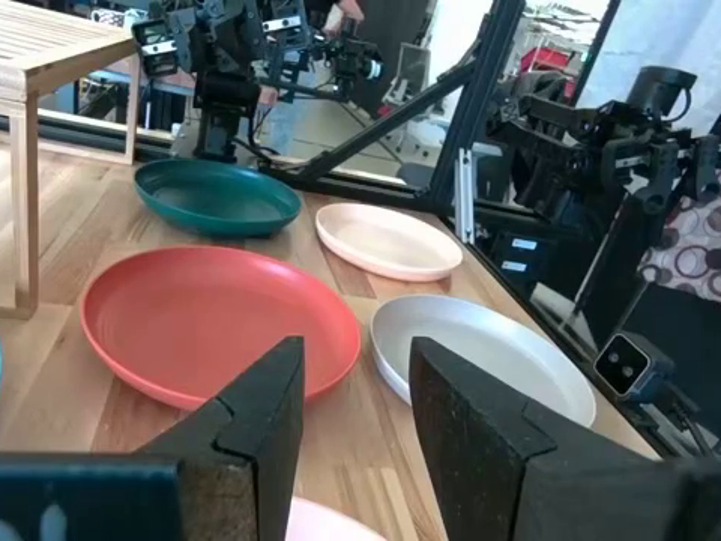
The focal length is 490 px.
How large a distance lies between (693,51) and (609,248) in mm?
952

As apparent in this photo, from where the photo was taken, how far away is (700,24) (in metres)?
2.30

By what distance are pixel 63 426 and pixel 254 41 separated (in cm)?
41.5

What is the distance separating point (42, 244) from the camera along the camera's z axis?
1.365 ft

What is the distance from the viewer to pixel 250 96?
0.66m

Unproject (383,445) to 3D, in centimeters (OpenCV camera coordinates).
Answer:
(1.4, 11.3, 31.7)

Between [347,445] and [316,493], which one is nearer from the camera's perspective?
[316,493]

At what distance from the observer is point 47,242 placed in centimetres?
42.0

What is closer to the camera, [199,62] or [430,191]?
[199,62]

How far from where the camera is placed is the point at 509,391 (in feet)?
0.26

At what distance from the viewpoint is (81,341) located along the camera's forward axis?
1.045 feet

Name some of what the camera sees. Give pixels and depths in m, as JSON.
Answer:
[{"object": "red-orange plate", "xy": [220, 322], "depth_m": 0.383}]

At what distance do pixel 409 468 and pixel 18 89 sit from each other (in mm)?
320

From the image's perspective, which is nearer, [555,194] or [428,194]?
[428,194]

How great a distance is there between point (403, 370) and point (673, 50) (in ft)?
9.00

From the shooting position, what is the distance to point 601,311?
2.69m

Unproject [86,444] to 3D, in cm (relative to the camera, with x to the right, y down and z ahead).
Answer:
(-14.9, 9.5, 25.1)

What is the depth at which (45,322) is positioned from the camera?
1.066ft
